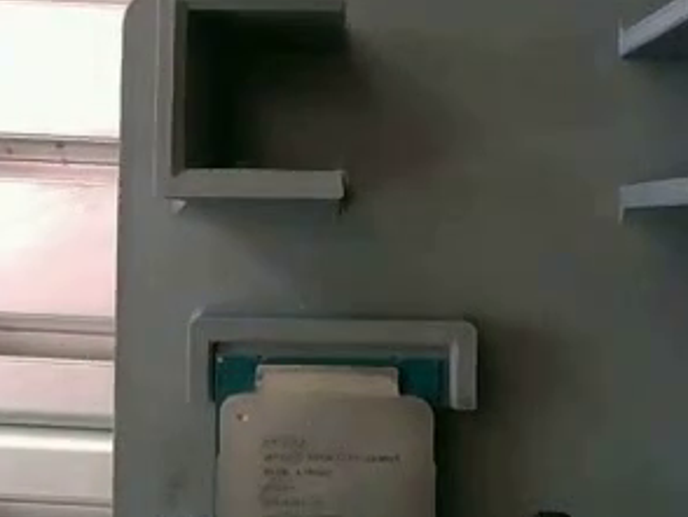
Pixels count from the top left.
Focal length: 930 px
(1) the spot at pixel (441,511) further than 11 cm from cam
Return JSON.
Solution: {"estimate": true}
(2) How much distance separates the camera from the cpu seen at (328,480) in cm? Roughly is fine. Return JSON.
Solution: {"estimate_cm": 19}
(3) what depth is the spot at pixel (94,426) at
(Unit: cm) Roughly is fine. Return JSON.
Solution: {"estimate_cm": 21}
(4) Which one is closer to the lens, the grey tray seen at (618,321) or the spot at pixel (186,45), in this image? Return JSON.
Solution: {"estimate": "spot at pixel (186,45)"}
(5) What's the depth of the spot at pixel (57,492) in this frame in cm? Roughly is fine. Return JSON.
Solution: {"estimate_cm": 21}
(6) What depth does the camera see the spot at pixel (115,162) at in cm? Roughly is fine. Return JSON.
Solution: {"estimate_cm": 21}
